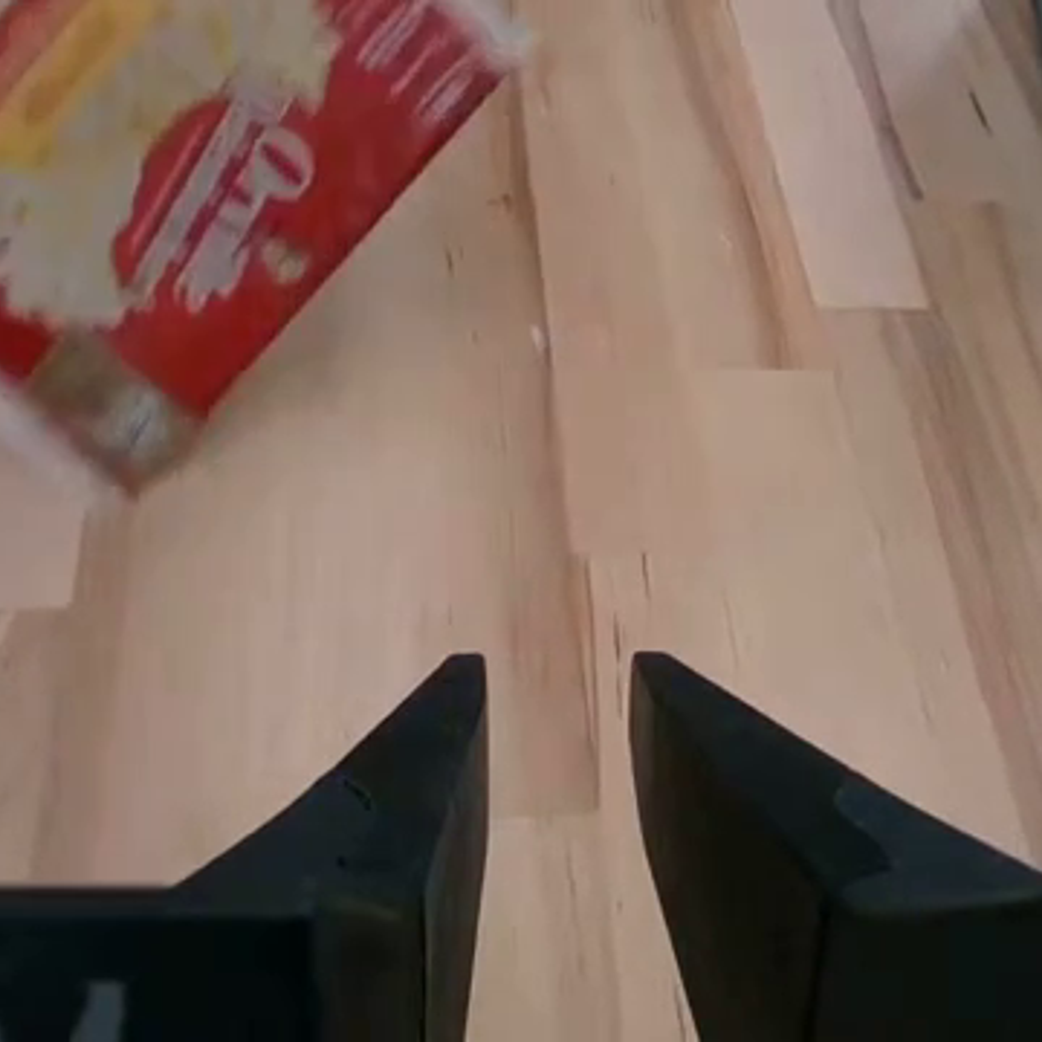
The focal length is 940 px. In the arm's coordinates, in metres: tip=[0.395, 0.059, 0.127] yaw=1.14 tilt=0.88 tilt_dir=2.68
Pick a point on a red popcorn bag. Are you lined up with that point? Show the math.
Red popcorn bag: at (160, 149)
Where the gripper would land if it went straight down: (498, 881)
Offset right in the picture ≈ -0.085 m
Offset up in the picture ≈ 0.149 m
Picture right, in the arm's axes = (cos(yaw), sin(yaw)) = (cos(1.14), sin(1.14)) = (0.418, 0.909)
Picture up, in the arm's axes = (-sin(yaw), cos(yaw)) = (-0.909, 0.418)
Move = offset right × picture right + offset up × picture up = -0.085 × (0.418, 0.909) + 0.149 × (-0.909, 0.418) = (-0.171, -0.015) m
Target = tip + move = (0.395, 0.059) + (-0.171, -0.015) = (0.224, 0.044) m
Length of the move = √((-0.171)² + (-0.015)²) = 0.172 m
Lined up (within 0.02 m)? 0.172 ≥ 0.02, so no
